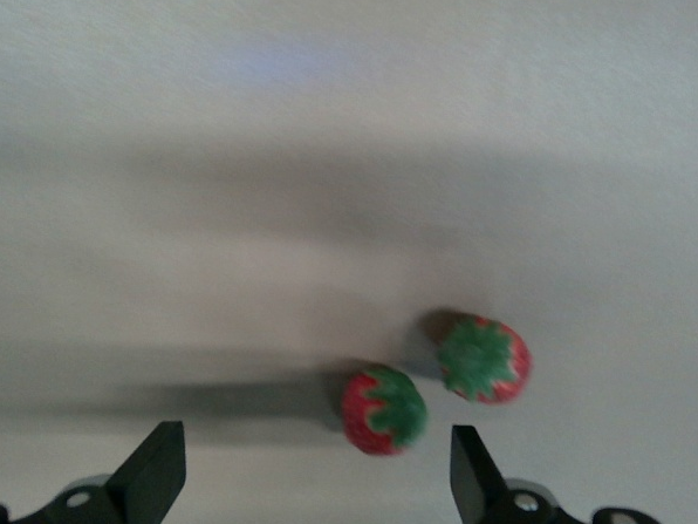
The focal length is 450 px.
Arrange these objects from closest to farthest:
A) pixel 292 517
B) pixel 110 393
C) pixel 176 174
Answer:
1. pixel 176 174
2. pixel 110 393
3. pixel 292 517

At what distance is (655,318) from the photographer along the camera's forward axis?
0.189m

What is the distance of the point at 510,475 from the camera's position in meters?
0.205

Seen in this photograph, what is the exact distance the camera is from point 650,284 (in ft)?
0.600

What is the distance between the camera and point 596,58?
0.150m

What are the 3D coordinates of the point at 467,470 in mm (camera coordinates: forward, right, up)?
(125, 33, -58)

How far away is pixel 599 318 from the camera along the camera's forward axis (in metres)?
0.184

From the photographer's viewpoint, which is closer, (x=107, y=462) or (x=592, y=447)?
(x=107, y=462)

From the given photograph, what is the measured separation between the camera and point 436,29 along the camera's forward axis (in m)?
0.140

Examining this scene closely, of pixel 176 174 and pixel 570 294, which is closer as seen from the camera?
pixel 176 174

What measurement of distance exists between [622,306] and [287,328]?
136mm

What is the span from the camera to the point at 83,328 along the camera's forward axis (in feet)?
0.504

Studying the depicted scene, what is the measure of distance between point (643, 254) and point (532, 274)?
4.7 centimetres

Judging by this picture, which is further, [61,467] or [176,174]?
[61,467]

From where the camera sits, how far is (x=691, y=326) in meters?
0.193

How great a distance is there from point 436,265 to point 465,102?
5.7 cm

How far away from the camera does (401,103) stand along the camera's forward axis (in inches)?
5.73

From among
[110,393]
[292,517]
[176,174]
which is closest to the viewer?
[176,174]

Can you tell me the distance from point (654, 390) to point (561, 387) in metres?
0.048

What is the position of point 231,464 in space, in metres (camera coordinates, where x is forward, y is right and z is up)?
(0.181, -0.047, -0.082)

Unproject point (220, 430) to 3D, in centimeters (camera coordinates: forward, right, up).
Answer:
(17.5, -5.0, -6.6)

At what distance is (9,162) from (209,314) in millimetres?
74

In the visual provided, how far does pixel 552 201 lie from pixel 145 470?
15.7 cm
